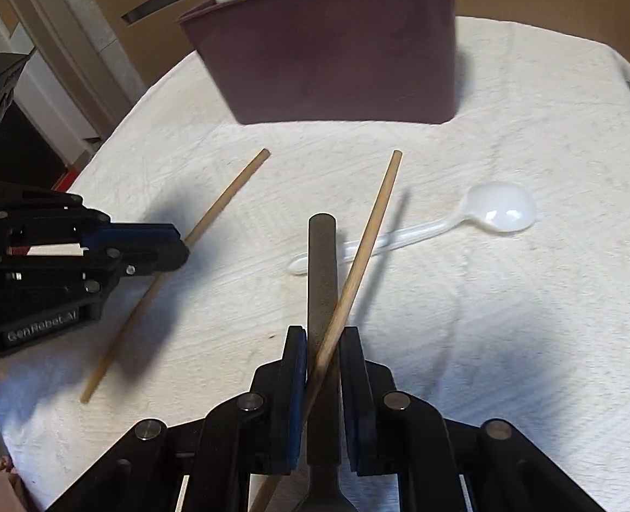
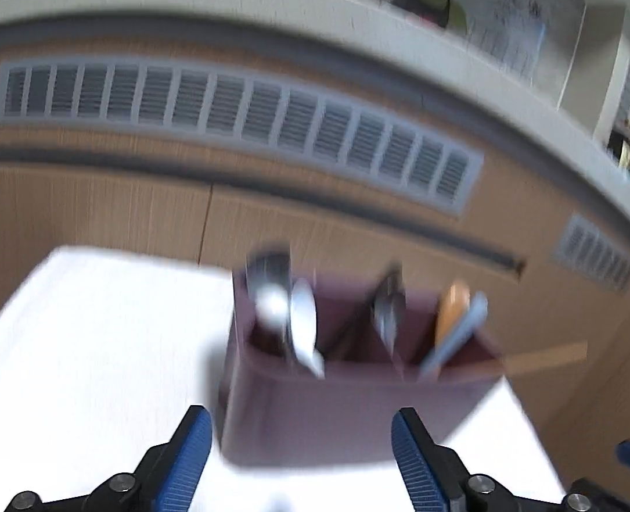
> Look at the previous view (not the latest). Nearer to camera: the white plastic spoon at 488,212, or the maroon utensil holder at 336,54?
white plastic spoon
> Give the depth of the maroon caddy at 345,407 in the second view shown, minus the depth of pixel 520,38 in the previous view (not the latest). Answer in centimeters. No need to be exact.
-6
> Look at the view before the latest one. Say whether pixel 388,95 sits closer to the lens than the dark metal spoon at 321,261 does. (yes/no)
No.
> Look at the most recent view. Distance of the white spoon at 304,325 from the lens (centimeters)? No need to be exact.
22
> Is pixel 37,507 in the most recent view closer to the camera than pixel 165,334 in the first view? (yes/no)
Yes.
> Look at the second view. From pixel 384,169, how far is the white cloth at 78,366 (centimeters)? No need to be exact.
35
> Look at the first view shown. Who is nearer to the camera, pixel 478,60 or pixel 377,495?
pixel 377,495
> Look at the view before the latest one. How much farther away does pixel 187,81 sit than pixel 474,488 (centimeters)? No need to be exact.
30
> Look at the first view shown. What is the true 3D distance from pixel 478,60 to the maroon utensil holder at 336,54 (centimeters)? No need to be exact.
14
